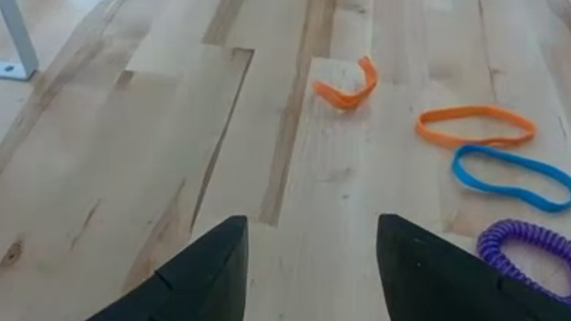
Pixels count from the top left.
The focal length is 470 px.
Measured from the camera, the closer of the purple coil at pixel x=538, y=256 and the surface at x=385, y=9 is the purple coil at pixel x=538, y=256.
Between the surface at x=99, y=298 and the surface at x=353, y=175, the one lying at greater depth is the surface at x=353, y=175.
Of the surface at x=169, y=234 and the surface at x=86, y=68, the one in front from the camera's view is the surface at x=169, y=234.
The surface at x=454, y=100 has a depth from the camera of 33.0 cm.
